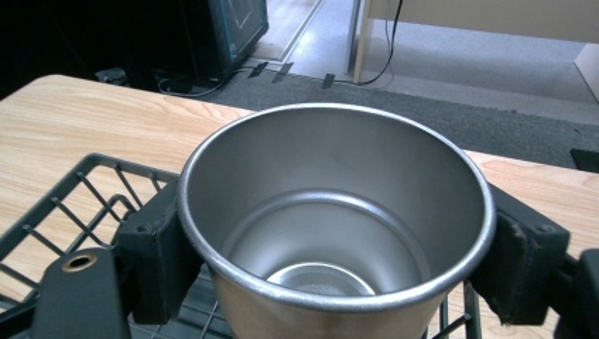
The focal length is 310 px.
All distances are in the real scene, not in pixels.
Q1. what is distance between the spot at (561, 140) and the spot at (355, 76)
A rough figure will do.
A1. Approximately 1.0m

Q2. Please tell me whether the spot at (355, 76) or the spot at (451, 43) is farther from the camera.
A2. The spot at (451, 43)

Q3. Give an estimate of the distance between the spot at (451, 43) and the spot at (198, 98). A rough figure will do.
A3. Approximately 1.6m

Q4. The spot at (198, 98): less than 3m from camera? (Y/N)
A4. Y

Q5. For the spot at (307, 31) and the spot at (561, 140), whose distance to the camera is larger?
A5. The spot at (307, 31)

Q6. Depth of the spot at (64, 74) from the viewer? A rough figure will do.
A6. Approximately 1.2m

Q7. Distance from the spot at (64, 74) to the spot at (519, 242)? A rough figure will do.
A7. Approximately 1.5m

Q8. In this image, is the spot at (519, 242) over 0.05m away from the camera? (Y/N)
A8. Y

